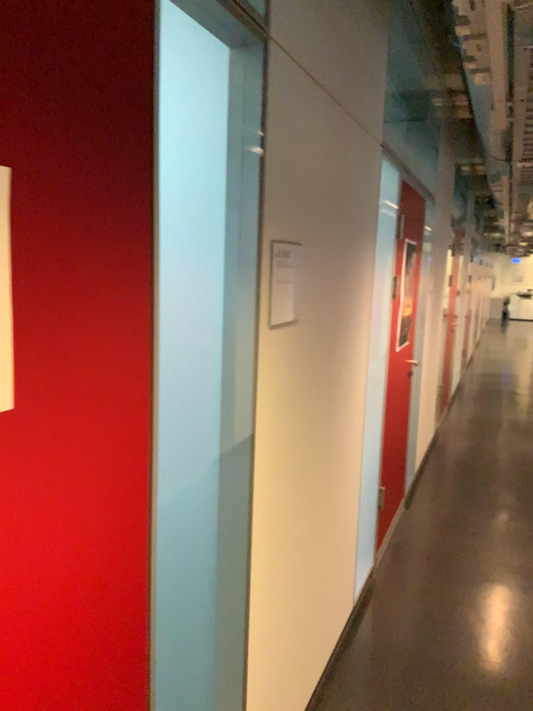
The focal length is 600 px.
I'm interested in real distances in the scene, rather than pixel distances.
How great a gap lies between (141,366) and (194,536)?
0.61 m

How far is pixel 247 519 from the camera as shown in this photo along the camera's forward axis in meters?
1.52

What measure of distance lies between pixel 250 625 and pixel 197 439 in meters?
0.56

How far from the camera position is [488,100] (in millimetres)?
2326

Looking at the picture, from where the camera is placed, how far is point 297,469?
183 centimetres

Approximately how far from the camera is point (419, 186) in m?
4.13

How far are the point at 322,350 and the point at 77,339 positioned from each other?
1.20 meters

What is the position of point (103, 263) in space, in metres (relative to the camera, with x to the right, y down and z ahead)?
(-0.23, -0.12, 0.86)

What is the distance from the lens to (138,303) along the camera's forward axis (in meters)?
0.95

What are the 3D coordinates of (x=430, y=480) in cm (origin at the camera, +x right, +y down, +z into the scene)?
(132, 106, 478)

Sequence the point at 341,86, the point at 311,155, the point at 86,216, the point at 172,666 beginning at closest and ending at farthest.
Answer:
the point at 86,216 → the point at 172,666 → the point at 311,155 → the point at 341,86

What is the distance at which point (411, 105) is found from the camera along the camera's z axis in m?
4.24

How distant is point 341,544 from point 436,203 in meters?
3.05

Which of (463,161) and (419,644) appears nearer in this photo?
(419,644)

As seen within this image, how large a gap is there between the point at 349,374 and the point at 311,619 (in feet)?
2.91

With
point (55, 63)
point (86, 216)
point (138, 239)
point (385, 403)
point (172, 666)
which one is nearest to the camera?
point (55, 63)

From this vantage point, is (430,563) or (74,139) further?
(430,563)

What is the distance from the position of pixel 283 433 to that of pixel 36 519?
99 cm

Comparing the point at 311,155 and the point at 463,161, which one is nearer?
the point at 311,155

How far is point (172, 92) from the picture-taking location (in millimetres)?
1115

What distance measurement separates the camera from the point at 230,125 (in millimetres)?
1406

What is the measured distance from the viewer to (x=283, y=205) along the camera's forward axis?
1.52m

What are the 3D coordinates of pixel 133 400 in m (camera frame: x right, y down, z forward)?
(-0.21, 0.08, 0.96)
